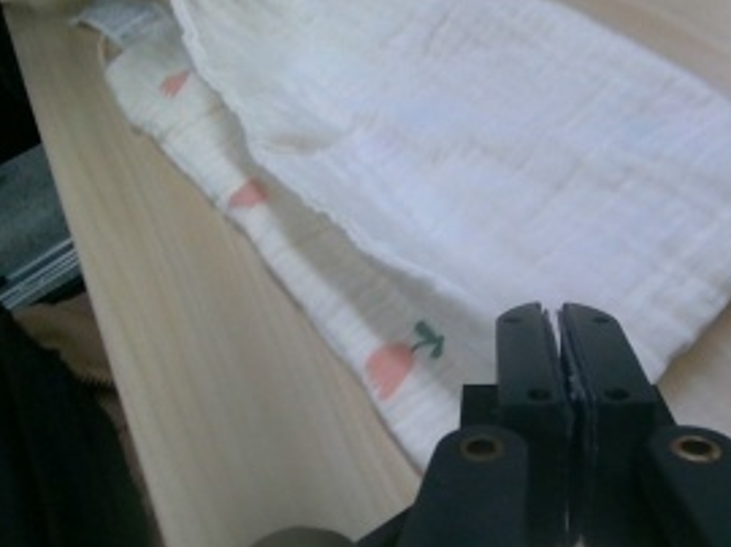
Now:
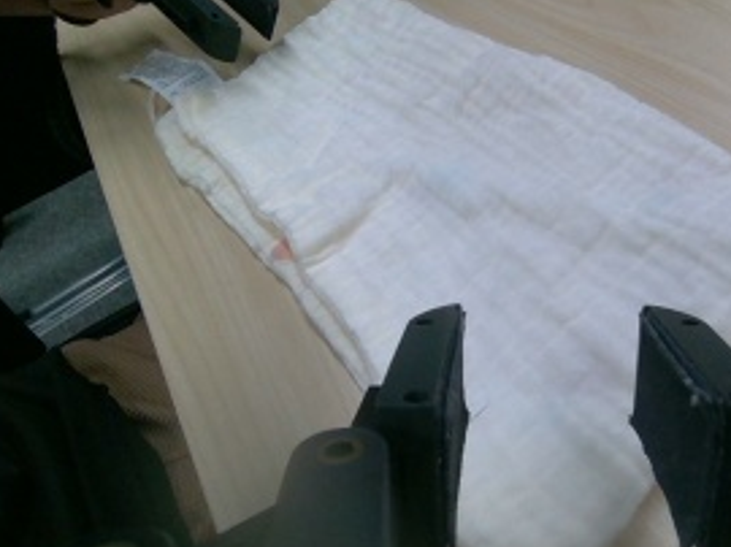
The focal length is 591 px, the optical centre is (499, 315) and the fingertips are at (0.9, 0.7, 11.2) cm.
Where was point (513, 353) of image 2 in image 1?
[482, 291]
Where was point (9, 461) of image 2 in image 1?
out of view
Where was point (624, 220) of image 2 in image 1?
[597, 156]
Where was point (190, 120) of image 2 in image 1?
[143, 64]
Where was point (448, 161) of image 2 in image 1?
[414, 102]
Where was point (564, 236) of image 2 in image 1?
[535, 175]
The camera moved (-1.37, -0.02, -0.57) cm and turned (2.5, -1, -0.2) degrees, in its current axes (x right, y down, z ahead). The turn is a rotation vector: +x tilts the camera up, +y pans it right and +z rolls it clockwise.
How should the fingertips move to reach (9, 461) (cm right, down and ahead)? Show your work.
Same point in image 1: out of view, so can't triangulate
Estimated depth ≈ 24.0 cm
Right of the camera ≈ -20.2 cm
Down from the camera ≈ 6.0 cm
Offset = (right, down, depth) - fingertips = (-20.2, 6.0, 24.0) - (0.9, 0.7, 11.2) = (-21.1, 5.3, 12.8) cm
Is that point where the fingertips would close? no
